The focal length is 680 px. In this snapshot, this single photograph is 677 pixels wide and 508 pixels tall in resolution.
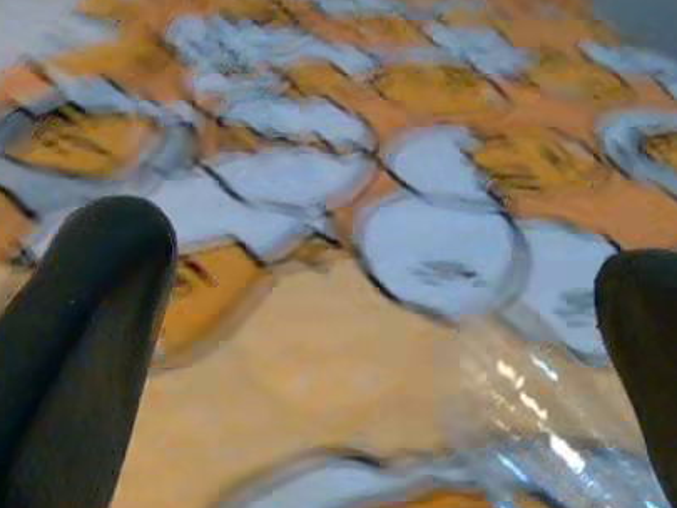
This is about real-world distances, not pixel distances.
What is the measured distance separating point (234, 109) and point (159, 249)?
0.531 metres

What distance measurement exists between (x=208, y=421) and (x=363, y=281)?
13.8 cm

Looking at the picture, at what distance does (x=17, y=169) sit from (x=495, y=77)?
518 mm

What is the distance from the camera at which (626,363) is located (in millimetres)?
97

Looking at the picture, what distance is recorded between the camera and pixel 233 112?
60.1cm

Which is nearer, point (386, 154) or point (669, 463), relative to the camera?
point (669, 463)

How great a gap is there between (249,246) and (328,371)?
0.388 ft

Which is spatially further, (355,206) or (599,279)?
(355,206)

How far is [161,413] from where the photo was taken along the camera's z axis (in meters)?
0.311

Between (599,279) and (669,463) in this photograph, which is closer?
(669,463)

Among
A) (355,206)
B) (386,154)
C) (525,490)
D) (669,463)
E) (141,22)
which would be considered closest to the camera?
(669,463)

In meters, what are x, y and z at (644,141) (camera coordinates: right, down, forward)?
(0.288, -0.106, 0.630)

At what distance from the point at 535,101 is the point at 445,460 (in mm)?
501

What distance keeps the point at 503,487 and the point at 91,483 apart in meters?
0.247

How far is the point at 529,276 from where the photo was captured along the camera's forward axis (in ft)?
1.400

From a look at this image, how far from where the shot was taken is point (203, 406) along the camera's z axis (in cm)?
31.8

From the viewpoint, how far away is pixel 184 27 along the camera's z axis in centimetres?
77.3

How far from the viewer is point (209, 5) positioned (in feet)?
2.838

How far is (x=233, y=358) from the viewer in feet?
1.138

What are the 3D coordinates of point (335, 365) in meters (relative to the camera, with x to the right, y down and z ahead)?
(-0.001, 0.056, 0.350)

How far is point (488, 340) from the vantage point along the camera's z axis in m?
0.374

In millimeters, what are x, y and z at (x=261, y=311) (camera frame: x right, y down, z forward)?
(-42, 32, 380)

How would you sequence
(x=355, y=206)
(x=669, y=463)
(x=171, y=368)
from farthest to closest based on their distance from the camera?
(x=355, y=206) > (x=171, y=368) > (x=669, y=463)
